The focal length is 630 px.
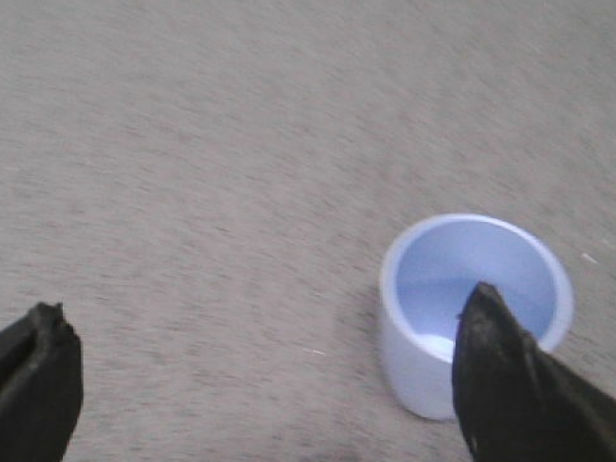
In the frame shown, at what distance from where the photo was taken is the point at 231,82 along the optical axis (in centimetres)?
51.9

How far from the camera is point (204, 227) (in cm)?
43.2

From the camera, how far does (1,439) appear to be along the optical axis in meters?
0.08

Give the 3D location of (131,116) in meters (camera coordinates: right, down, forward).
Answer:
(-0.141, -0.092, 0.498)

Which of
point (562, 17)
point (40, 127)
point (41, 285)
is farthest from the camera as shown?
point (562, 17)

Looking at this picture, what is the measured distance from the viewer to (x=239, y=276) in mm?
409

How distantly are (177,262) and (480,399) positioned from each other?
0.33 m

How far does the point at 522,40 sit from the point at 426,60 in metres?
0.09

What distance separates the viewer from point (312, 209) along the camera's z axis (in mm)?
440

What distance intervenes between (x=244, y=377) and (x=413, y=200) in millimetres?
171

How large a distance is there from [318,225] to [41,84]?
276 millimetres

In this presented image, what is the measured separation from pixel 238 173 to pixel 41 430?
37.8 cm

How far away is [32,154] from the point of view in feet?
1.56

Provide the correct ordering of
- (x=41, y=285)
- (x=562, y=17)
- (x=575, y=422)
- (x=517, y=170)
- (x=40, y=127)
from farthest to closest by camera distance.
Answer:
(x=562, y=17)
(x=40, y=127)
(x=517, y=170)
(x=41, y=285)
(x=575, y=422)

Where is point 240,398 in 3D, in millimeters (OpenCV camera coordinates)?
(-39, 96, 361)

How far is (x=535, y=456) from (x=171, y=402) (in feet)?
0.99

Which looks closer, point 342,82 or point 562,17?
point 342,82

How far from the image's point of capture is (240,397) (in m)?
0.36

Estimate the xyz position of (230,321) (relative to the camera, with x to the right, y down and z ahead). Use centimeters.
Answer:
(-4.8, 5.6, 39.0)

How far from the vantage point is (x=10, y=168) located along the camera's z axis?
467mm

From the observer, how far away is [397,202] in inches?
17.43

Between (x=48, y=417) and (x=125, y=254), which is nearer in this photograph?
(x=48, y=417)

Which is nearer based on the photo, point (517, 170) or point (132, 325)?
point (132, 325)
